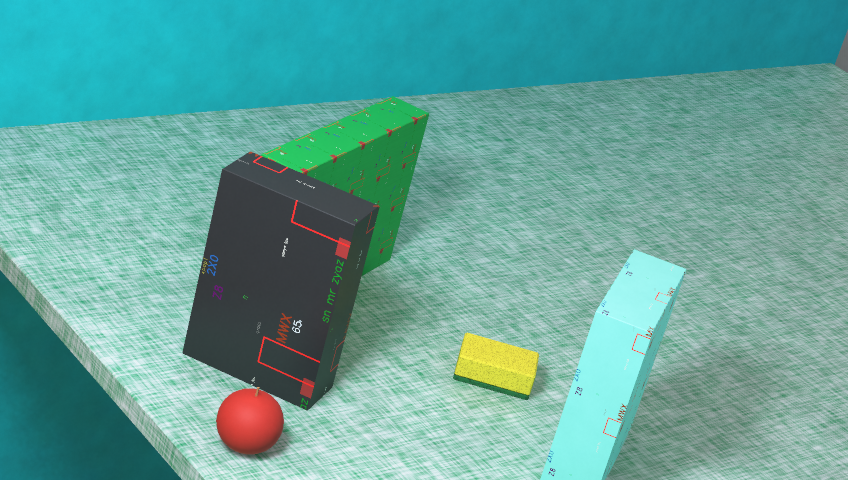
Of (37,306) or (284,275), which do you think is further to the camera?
(37,306)

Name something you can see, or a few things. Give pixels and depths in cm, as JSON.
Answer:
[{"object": "sponge", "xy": [496, 366], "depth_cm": 213.6}]

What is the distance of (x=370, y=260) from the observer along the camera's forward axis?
7.589 ft

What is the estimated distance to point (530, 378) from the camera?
2136 mm

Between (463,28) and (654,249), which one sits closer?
(654,249)

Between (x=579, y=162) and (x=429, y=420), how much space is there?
811mm

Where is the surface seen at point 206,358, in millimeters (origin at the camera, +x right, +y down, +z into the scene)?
(-236, 128, 2049)

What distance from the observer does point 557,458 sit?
198.1cm

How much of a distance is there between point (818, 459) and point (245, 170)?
0.756 metres

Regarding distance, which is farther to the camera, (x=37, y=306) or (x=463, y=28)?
(x=463, y=28)

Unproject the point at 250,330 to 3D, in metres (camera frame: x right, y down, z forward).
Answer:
(-0.185, 0.096, 2.013)

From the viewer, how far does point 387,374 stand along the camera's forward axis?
83.69 inches

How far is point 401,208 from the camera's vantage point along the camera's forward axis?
7.632 ft

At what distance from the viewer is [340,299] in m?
1.971

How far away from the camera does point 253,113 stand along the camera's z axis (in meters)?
2.652

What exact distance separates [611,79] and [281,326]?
1.252 meters

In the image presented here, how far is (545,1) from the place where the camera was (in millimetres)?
2915

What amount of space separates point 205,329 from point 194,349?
0.030m
